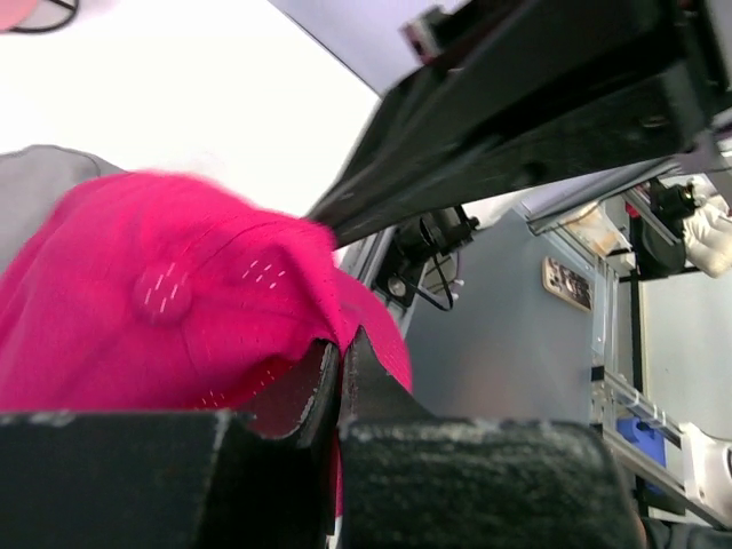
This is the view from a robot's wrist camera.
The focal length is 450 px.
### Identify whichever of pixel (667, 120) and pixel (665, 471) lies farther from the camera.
Looking at pixel (667, 120) and pixel (665, 471), the one further back is pixel (665, 471).

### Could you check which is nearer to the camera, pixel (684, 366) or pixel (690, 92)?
Between pixel (684, 366) and pixel (690, 92), the one that comes first in depth is pixel (690, 92).

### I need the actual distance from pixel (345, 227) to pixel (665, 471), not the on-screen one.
Measured in 3D, the distance from pixel (345, 227) to pixel (665, 471) is 979 mm.

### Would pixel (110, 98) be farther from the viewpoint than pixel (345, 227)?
yes

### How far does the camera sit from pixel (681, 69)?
The camera sees pixel (681, 69) at a depth of 112 mm.

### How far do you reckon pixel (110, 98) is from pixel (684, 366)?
From pixel (110, 98) to pixel (684, 366) it is 2560 mm.

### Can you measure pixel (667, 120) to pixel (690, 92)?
Straight-line distance, pixel (667, 120) to pixel (690, 92): 8 mm.

